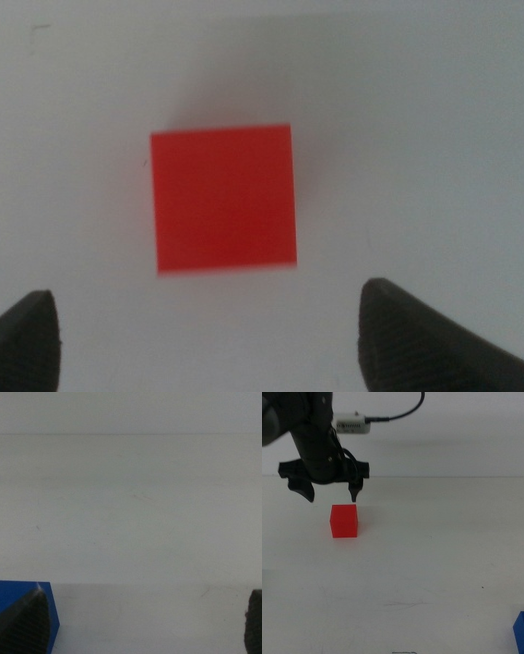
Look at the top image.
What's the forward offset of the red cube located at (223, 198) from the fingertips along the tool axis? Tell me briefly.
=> About 5.8 centimeters.
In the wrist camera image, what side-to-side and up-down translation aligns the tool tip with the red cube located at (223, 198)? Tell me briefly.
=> Needs 0.5 centimeters right and 1.0 centimeters up to point at the red cube located at (223, 198).
